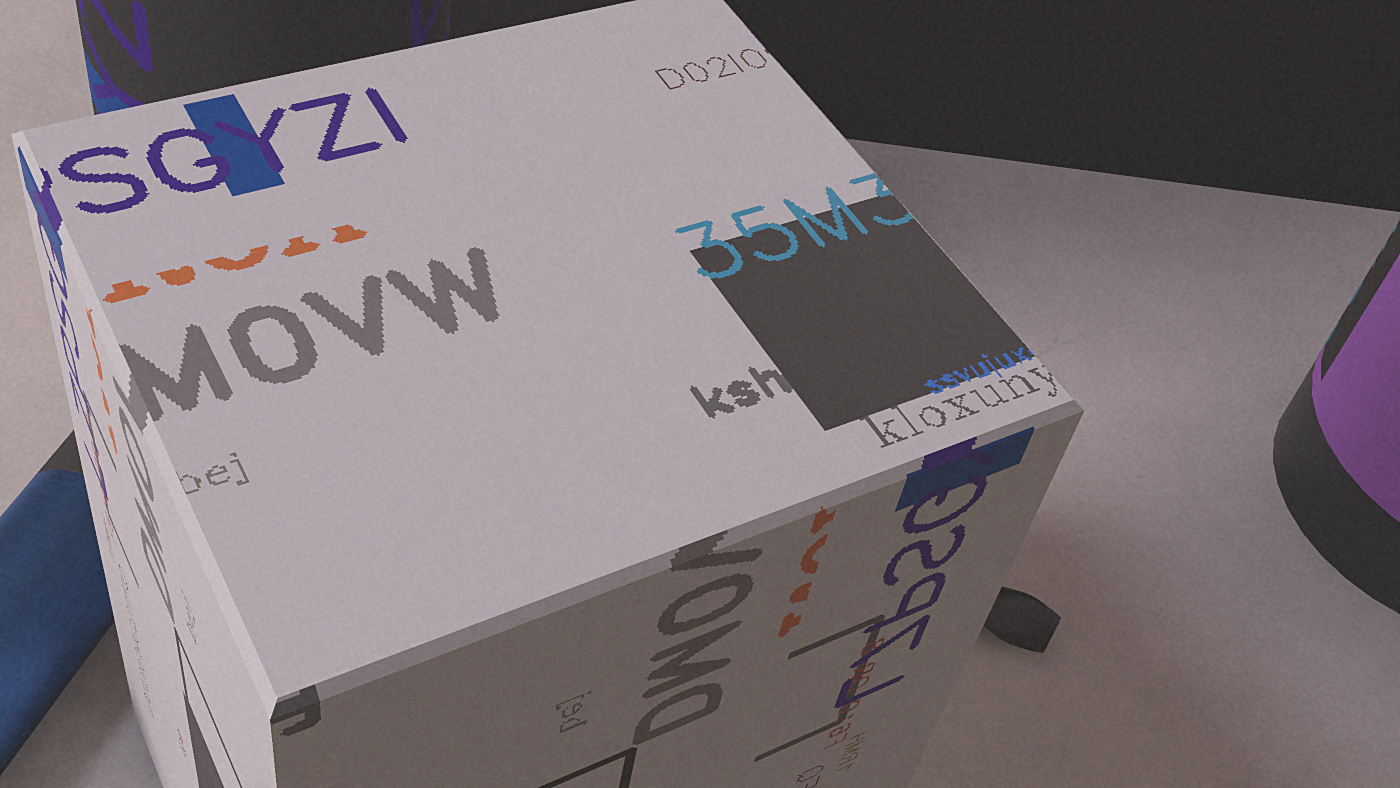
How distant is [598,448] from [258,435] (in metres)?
0.024

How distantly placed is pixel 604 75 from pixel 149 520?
0.055 m

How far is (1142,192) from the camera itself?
296 mm

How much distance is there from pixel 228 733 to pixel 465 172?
0.159ft

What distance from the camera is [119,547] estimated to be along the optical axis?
155 mm

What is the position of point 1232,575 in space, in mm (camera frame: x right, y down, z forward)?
(77, 26, 239)

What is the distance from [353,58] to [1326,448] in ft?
0.479

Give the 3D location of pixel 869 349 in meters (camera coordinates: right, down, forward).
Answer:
(0.013, -0.003, 0.130)

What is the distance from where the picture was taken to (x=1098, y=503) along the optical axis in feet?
0.804

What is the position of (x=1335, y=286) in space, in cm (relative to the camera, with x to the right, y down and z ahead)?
(10.9, -1.9, 28.6)

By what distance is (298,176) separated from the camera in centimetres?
13.4

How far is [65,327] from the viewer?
141mm

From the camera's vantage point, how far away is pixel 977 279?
27.4 centimetres

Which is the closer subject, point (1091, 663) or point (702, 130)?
point (702, 130)

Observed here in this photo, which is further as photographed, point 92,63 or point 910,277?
point 92,63

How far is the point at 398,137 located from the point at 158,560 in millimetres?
40

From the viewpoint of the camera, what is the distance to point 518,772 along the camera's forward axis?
0.411 ft

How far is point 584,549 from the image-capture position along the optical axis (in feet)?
0.372

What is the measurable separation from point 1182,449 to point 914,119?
76 millimetres

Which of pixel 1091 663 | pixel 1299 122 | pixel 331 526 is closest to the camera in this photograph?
pixel 331 526

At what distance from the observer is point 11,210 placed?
10.00 inches

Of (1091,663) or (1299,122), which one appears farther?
(1299,122)

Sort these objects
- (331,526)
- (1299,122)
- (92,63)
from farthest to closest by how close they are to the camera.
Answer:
1. (1299,122)
2. (92,63)
3. (331,526)
